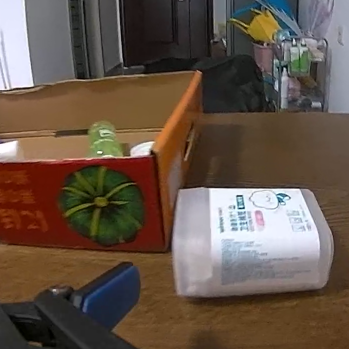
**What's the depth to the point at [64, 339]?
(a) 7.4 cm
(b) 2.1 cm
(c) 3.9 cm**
(a) 7.4 cm

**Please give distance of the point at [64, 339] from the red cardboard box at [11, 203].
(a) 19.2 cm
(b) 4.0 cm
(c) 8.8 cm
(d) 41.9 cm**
(a) 19.2 cm

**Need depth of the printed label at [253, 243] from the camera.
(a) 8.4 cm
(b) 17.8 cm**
(b) 17.8 cm

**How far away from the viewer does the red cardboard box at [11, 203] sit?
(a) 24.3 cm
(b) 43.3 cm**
(a) 24.3 cm

